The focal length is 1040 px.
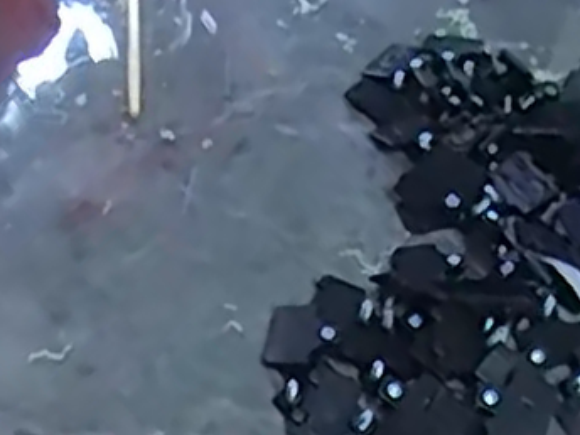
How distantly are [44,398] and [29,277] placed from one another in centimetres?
5.0

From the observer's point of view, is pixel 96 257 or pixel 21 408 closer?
pixel 21 408

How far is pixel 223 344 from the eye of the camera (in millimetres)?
338

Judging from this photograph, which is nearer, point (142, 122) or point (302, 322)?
point (302, 322)

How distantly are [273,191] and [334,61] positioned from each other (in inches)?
3.13

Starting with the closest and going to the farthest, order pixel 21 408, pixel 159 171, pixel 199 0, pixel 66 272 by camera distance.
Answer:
pixel 21 408 → pixel 66 272 → pixel 159 171 → pixel 199 0

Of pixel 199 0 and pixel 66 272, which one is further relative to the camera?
pixel 199 0

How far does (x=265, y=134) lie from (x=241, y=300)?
3.30 inches

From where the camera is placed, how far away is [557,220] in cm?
36.4

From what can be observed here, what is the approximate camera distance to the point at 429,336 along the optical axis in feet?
1.10

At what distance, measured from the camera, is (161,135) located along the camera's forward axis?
0.40 m

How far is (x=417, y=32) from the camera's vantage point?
451 mm

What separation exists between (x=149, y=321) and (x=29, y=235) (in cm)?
5.8

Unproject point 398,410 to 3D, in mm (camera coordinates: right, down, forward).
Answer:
(33, 59, 317)

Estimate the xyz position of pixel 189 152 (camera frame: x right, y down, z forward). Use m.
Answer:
(-0.038, -0.025, 0.397)

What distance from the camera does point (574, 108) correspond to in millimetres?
390

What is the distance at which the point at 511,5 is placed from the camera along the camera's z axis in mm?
473

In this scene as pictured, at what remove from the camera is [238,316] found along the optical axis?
345 millimetres

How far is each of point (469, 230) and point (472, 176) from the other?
2.0 centimetres

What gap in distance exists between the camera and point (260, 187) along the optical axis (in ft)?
1.27

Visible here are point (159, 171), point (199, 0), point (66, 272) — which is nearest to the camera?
point (66, 272)

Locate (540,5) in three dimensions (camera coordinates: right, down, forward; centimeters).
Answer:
(10.9, -9.3, 47.4)

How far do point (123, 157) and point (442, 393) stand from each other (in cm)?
15.1
